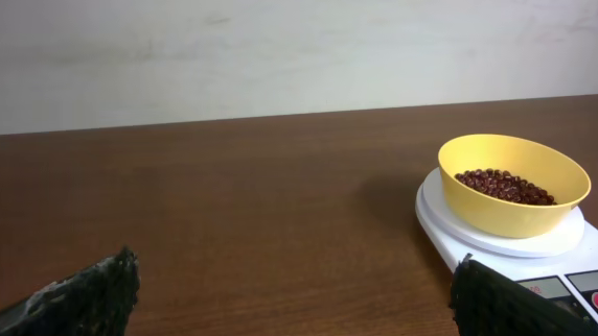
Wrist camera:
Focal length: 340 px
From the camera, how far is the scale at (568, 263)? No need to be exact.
About 281 mm
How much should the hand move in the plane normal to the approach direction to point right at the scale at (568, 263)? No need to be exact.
Right 225 mm / down 133 mm
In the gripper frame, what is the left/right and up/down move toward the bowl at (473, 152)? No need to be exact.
Right 183 mm / down 83 mm
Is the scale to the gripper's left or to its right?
Right
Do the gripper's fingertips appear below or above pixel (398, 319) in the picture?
Above
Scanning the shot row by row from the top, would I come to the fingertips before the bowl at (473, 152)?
No
